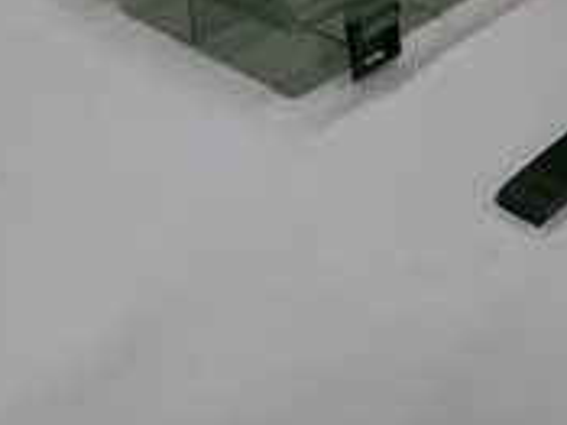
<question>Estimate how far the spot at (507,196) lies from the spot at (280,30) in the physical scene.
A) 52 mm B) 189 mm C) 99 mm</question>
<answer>C</answer>
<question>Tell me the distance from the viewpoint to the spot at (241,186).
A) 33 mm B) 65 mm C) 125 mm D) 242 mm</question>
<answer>D</answer>
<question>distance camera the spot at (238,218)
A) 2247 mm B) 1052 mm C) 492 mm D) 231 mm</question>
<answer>D</answer>
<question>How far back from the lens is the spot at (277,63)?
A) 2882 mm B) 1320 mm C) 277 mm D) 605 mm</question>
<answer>C</answer>
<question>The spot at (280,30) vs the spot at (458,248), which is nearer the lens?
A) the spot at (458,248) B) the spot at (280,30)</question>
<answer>A</answer>
